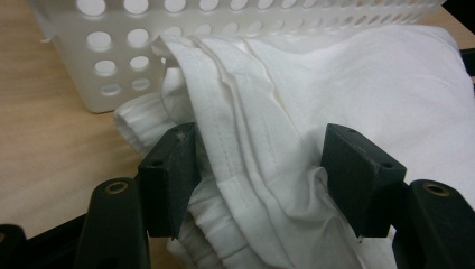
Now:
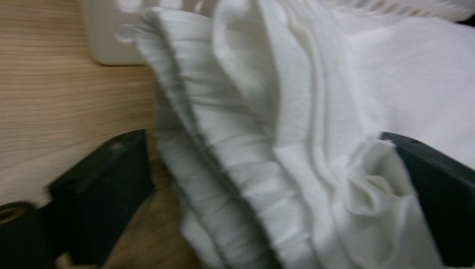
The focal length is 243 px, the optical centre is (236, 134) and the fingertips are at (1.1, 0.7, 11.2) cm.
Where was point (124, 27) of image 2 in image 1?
[107, 86]
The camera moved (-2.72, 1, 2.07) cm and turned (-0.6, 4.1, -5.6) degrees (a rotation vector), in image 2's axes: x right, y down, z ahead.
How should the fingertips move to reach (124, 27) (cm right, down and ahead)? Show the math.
Same point in image 1: (107, 86)
Lens distortion: small
Without the rotation = (107, 86) rotated by (0.6, -4.1, 5.6) degrees = (89, 68)
Shift in y = 68 - 27 = 41 px
Pixels from centre = 68 - 134 = -66 px
Depth = (focal length · move down - pixels from centre · move ahead) / shift = (243 · 1 - (-66) · 2.07) / 41 = (243 - (-136.62)) / 41 = 379.62 / 41 = 9.3 cm
Right of the camera = (x - centre x) · depth / focal length = (124 - 236) · 9.3 / 243 = -4.3 cm
Down from the camera = (y - centre y) · depth / focal length = (27 - 134) · 9.3 / 243 = -4.1 cm
Offset = (right, down, depth) - fingertips = (-4.3, -4.1, 9.3) - (1.1, 0.7, 11.2) = (-5.4, -4.8, -1.9) cm
If I closed now, would that point be between the fingertips? no
